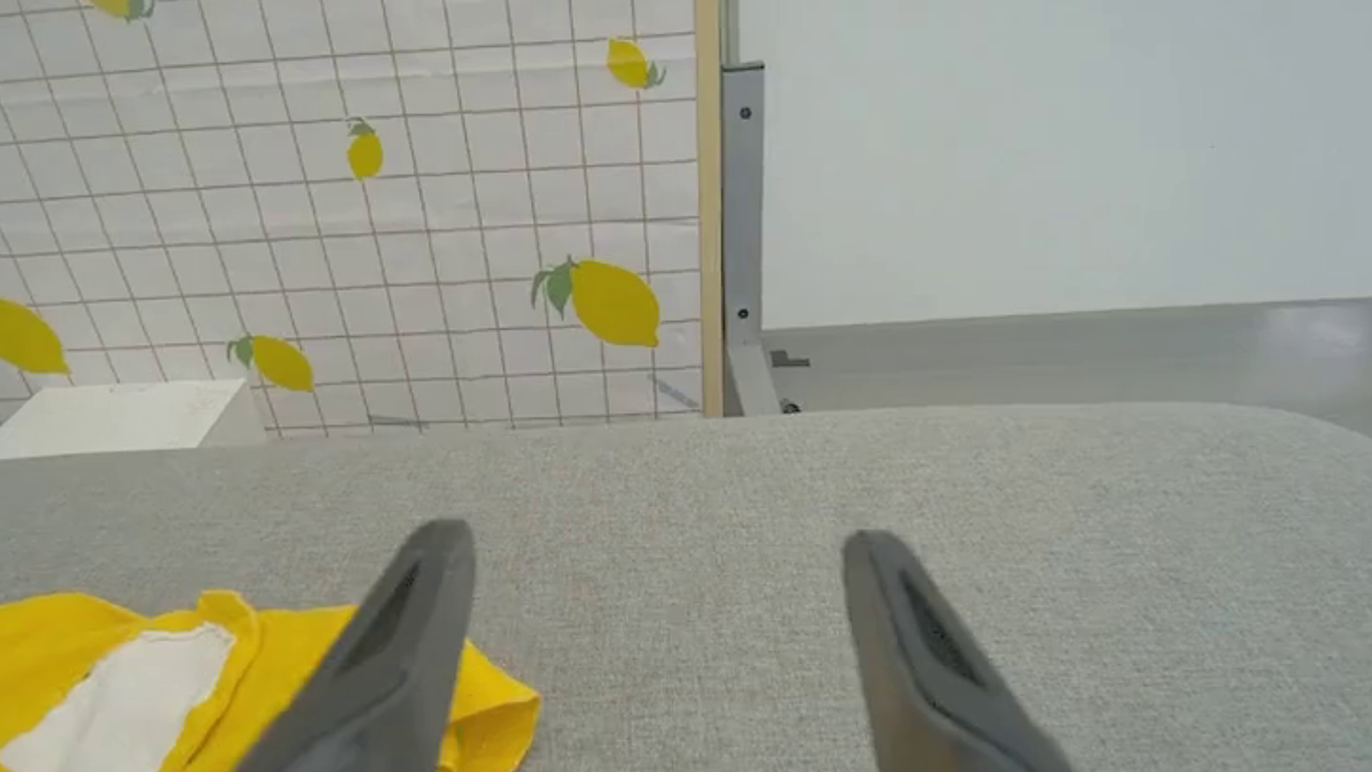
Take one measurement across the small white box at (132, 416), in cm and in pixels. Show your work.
Actual span ≈ 23.7 cm
Opposite edges: (2, 425), (252, 409)
Span in the image = √((252 − 2)² + (425 − 409)²) = 251 px
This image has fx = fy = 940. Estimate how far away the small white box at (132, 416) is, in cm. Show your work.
Depth = focal length × actual span ÷ span in the image = 940 × 23.7 ÷ 251 = 88.8 cm
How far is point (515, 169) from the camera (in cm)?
79.5
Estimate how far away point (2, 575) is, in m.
0.336
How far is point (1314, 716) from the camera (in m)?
0.265
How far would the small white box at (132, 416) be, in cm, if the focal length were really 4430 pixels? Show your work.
Depth = focal length × actual span ÷ span in the image = 4430 × 23.7 ÷ 251 = 418.3 cm
